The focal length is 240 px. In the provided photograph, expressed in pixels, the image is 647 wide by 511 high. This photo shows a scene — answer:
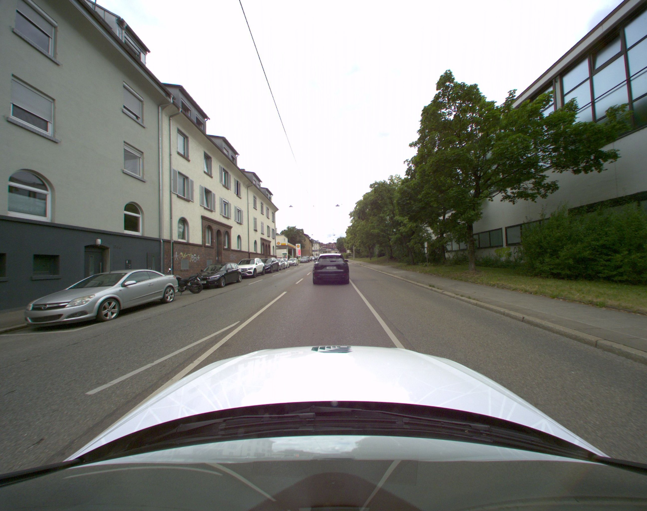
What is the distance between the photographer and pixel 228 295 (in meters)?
10.6

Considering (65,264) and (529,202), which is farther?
(529,202)

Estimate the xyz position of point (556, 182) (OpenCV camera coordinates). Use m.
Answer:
(12.45, -3.88, 13.22)

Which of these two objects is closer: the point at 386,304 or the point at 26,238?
the point at 386,304

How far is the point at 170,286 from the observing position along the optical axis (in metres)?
9.77

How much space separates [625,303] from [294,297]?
28.9 feet

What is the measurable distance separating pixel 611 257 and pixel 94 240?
65.7ft

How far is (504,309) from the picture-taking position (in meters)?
5.98

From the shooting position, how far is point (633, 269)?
7974 millimetres

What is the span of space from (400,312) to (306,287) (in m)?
6.17

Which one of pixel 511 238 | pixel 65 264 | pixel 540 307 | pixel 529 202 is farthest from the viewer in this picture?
pixel 511 238

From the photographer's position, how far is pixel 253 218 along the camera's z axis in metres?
33.3

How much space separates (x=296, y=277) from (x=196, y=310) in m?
10.8

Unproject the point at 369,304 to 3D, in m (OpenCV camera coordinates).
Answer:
(1.28, 1.54, 7.46)

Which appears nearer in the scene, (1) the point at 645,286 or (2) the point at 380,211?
(1) the point at 645,286

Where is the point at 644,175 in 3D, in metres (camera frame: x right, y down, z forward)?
(12.49, -3.06, 9.55)

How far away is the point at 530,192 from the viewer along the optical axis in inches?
556

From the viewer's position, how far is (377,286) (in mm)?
11782

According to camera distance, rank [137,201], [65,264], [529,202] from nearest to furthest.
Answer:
[65,264] → [137,201] → [529,202]

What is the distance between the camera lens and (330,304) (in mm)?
7537

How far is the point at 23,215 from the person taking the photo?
8.44 metres

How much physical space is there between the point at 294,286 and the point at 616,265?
12.4 m

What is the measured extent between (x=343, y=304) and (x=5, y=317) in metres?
10.1
